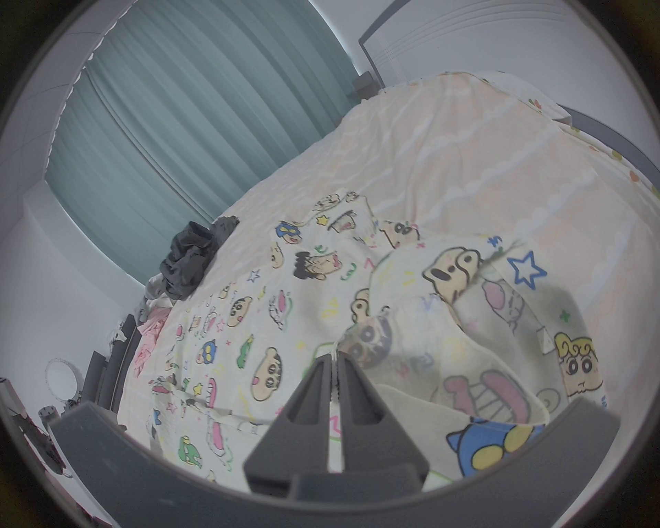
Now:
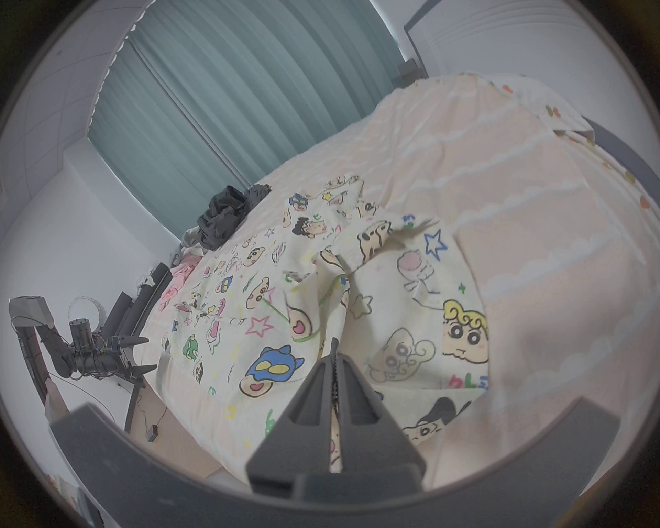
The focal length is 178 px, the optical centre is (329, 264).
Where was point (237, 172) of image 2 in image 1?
[197, 207]
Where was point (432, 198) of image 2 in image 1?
[476, 208]
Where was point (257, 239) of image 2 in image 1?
[238, 286]
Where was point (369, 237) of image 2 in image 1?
[449, 275]
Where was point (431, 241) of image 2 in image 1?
[521, 267]
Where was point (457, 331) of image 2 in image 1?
[573, 366]
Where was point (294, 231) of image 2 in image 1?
[296, 274]
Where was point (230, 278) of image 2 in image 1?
[213, 344]
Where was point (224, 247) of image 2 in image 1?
[195, 296]
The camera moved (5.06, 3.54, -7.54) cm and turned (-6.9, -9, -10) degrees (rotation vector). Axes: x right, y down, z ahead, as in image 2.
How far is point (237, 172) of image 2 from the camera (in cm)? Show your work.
Same point in image 1: (197, 207)
Lens distortion: too large to triangulate
Estimated depth ≈ 149.2 cm
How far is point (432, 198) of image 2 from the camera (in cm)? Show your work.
Same point in image 1: (476, 208)
Lens distortion: too large to triangulate
Estimated depth ≈ 18.5 cm
